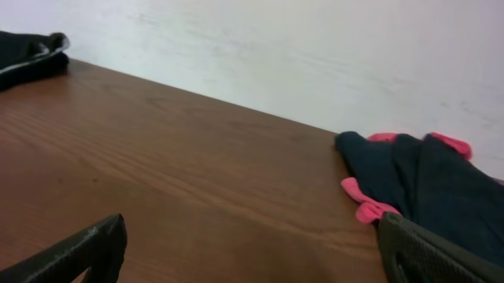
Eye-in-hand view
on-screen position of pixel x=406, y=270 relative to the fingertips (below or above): below
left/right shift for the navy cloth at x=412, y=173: right by 27 centimetres
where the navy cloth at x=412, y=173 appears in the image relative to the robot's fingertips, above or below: above
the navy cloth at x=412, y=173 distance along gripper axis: 29 centimetres
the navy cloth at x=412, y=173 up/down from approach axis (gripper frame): down by 16 centimetres
